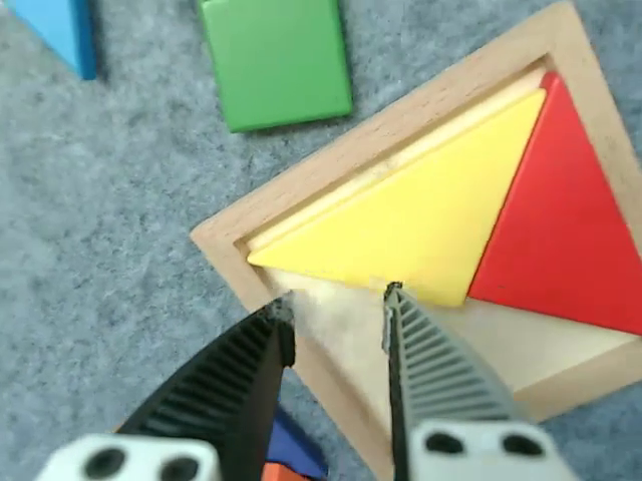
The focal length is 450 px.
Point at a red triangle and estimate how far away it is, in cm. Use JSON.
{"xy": [557, 220], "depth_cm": 12.9}
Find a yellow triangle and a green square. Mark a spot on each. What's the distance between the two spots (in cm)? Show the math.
Yellow triangle: at (410, 226), depth: about 13.1 cm
Green square: at (277, 59), depth: about 11.8 cm
Difference in the image plane: about 5.7 cm
Depth difference = 13.1 - 11.8 = 1.3 cm
Straight-line distance = sqrt(difference in the image plane^2 + depth difference^2) = sqrt(5.7^2 + 1.3^2) = 5.8 cm
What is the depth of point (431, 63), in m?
0.12
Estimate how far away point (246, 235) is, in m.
0.14
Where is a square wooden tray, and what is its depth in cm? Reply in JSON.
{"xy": [302, 195], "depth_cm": 13.0}
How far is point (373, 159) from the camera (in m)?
0.13
